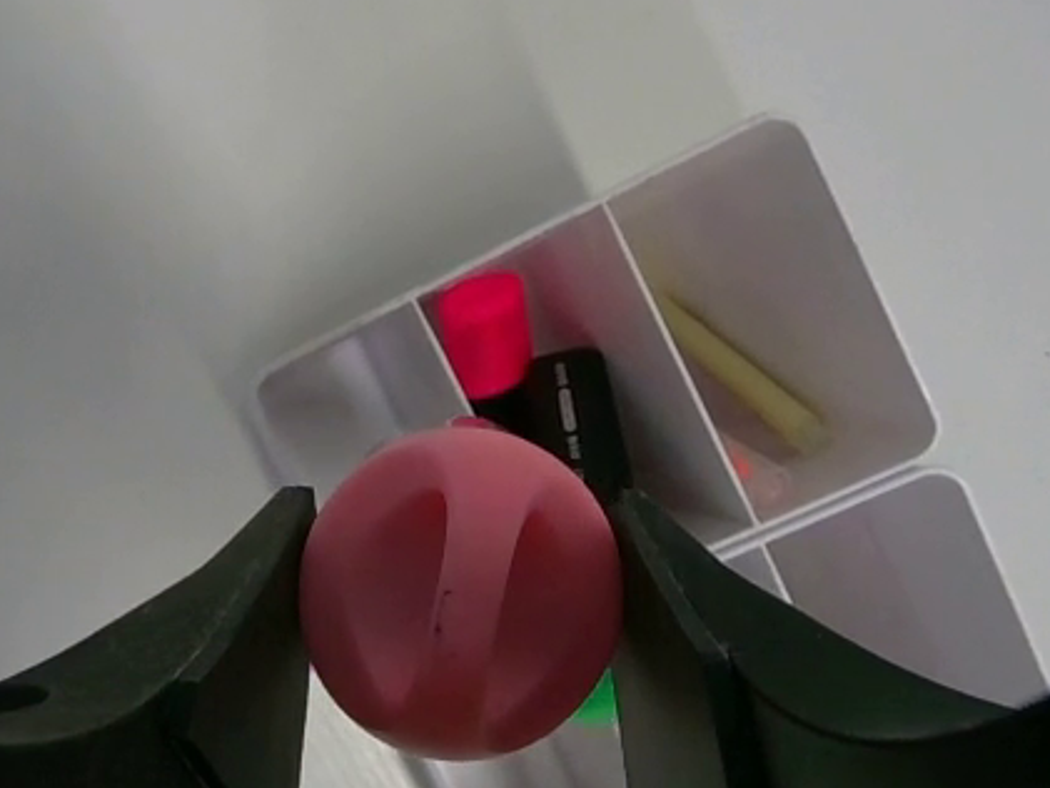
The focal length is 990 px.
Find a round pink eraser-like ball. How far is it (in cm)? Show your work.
Location: (460, 559)
Endpoints: (460, 430), (460, 756)
Size in the image = 756 - 430 = 326 px
True size ≈ 4.0 cm
Distance = focal length · true size / size in the image = 990 · 4.0 / 326 = 12.1 cm
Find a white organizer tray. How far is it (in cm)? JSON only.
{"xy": [876, 547], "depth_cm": 28.6}
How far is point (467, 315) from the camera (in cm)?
27.1
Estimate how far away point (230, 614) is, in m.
0.097
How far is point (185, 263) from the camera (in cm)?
32.6
